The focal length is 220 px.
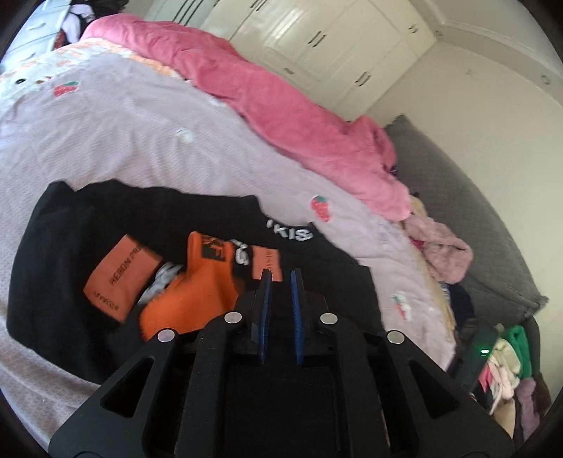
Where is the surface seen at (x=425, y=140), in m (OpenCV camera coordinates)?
(1.347, -0.790, 1.594)

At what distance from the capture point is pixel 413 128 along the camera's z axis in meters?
1.719

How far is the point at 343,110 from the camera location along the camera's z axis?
2.552m

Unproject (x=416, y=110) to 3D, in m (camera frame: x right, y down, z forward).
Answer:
(1.568, -1.320, 1.898)

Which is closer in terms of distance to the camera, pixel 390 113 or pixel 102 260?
pixel 102 260

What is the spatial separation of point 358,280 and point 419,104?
2.581 m

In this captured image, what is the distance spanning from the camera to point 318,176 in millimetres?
548

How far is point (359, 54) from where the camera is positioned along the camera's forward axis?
1.918 meters

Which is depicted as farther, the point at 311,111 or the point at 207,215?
the point at 311,111

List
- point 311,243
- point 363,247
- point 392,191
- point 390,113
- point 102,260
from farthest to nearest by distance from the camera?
point 390,113 > point 392,191 > point 363,247 > point 311,243 > point 102,260

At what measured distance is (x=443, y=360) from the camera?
17.13 inches

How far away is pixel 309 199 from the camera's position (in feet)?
1.515

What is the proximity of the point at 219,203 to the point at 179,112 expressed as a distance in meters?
0.224

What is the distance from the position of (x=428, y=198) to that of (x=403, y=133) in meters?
0.803

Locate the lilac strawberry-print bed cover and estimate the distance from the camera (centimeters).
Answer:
(123,141), 22.1 centimeters

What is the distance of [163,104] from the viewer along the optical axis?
1.044ft

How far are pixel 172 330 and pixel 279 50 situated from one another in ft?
8.888

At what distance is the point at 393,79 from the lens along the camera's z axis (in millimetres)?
2167
